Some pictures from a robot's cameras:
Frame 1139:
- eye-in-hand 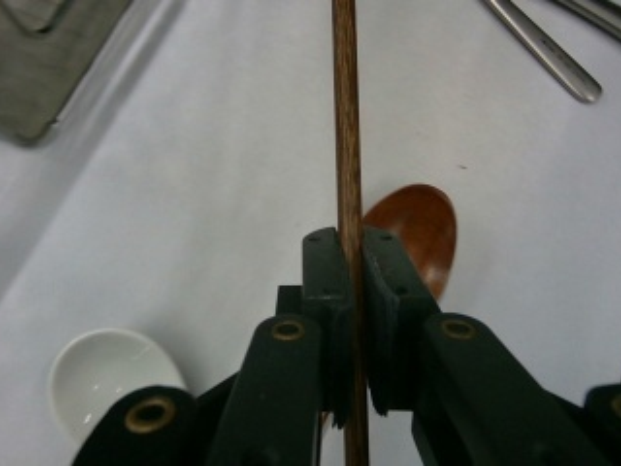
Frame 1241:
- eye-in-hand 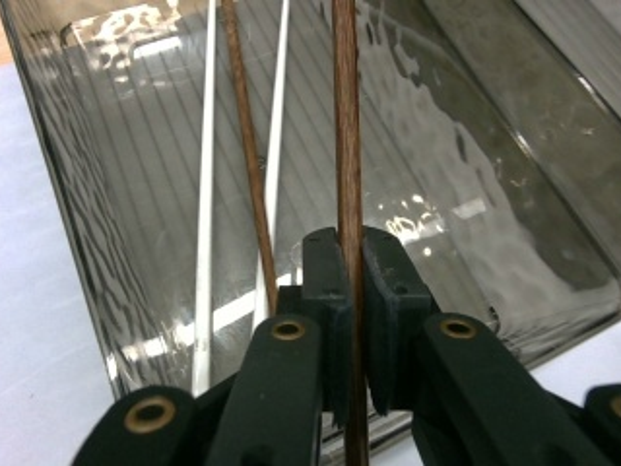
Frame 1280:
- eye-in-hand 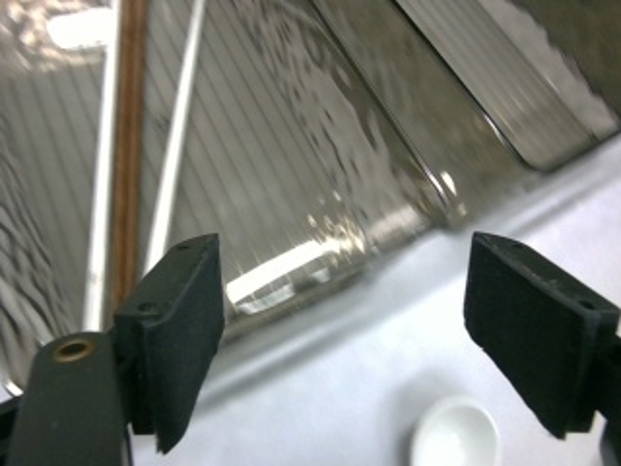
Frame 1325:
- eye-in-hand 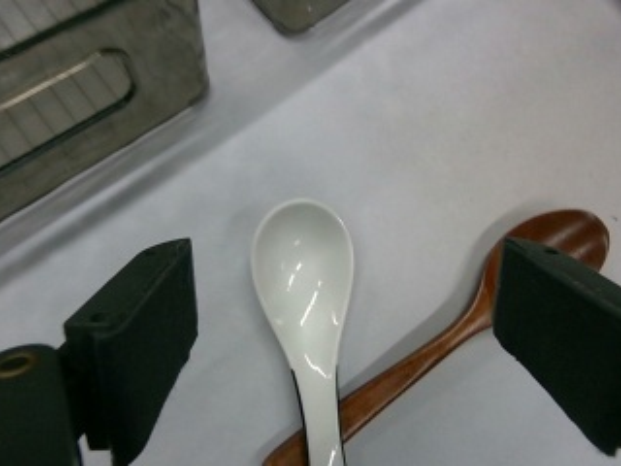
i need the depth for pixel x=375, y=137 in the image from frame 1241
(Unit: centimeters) 23.3
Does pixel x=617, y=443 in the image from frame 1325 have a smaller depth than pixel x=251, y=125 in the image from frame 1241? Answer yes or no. Yes
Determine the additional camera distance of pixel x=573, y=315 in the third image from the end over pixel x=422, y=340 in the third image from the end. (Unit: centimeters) 7.9
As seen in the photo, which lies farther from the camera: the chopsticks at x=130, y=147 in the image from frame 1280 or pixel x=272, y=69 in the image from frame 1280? pixel x=272, y=69 in the image from frame 1280
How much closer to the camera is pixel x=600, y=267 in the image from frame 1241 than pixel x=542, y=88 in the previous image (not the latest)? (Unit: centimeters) 16.5
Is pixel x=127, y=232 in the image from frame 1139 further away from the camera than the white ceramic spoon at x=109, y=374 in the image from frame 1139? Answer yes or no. Yes
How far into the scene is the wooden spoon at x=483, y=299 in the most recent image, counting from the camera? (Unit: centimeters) 18.5
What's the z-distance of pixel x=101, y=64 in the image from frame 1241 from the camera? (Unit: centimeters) 23.4
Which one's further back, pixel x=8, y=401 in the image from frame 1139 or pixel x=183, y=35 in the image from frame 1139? pixel x=183, y=35 in the image from frame 1139
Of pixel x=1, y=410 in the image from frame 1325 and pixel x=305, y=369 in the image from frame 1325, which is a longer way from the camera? pixel x=305, y=369 in the image from frame 1325
